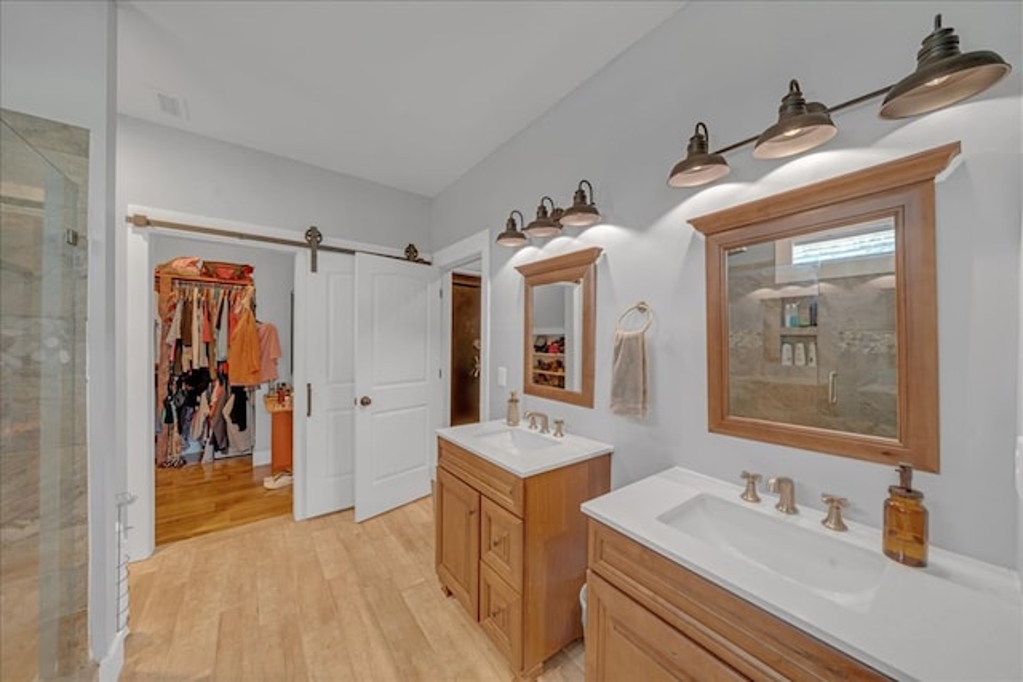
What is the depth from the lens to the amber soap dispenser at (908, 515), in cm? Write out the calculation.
Edge pixels: (905, 463), (905, 565)
Real size across the view ≈ 24.4 cm
Apparent size = 565 − 463 = 102 px
Focal length ≈ 370 px
Distance from the camera = focal length × real size ÷ apparent size = 370 × 24.4 ÷ 102 = 88.5 cm
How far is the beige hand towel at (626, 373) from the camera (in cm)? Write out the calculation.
Edge pixels: (629, 331), (629, 416)
Real size across the view ≈ 36.5 cm
Apparent size = 416 − 331 = 85 px
Distance from the camera = focal length × real size ÷ apparent size = 370 × 36.5 ÷ 85 = 158.9 cm
